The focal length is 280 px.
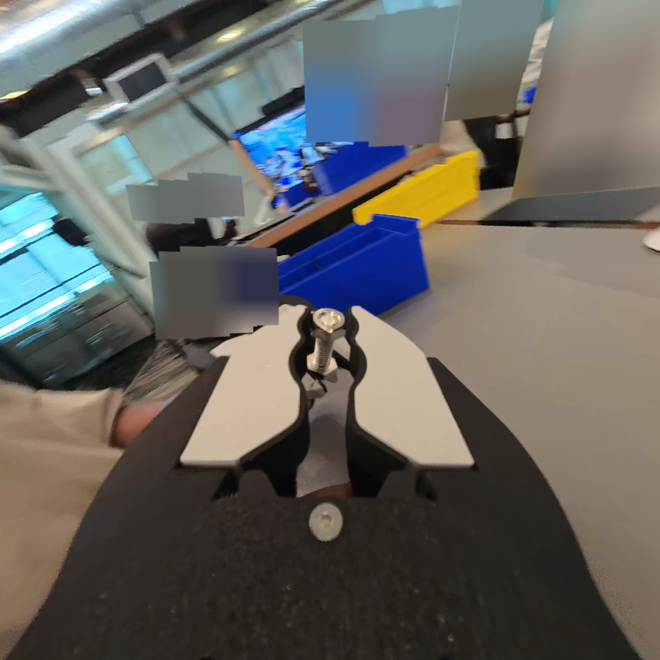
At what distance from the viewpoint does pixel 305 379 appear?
0.490 feet

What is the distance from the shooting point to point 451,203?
2.188ft

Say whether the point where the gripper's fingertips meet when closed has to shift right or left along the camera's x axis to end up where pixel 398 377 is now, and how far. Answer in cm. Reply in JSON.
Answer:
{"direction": "right", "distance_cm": 2.2}

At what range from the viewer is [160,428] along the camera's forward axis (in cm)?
7.0

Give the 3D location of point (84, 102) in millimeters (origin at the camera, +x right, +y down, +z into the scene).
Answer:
(-2966, -2754, 3349)

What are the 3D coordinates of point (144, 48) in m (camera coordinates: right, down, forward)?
(-2.161, -3.281, 3.233)

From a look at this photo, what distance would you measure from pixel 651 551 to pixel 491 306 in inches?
9.22

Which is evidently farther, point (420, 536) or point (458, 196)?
point (458, 196)

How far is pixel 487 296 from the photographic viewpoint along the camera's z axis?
0.338 meters

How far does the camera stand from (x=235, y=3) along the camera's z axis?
11.112 feet

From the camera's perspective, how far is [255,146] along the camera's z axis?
3.427 metres

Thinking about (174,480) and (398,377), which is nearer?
(174,480)

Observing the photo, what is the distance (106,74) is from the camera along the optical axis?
325.8 centimetres

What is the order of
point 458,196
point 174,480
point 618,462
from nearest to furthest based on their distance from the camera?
point 174,480 < point 618,462 < point 458,196

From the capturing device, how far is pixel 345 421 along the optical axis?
0.274 metres

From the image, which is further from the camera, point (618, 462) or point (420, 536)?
point (618, 462)

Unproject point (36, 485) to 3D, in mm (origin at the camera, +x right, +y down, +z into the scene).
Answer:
(-258, 137, 244)

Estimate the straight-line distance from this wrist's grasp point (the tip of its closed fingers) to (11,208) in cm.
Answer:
547.2

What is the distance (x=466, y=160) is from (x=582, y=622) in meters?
0.772

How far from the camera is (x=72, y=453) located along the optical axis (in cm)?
27.5

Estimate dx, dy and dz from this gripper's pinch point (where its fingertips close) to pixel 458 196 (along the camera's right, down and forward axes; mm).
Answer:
(309, -311, 521)

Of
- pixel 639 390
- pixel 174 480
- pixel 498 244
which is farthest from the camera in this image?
pixel 498 244

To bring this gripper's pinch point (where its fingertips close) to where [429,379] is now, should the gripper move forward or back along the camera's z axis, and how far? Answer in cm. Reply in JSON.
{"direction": "back", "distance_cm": 5.8}

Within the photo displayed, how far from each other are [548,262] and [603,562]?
1.039 feet

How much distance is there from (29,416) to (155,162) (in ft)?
17.158

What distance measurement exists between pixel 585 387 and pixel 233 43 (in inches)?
196.96

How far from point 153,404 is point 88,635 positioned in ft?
1.355
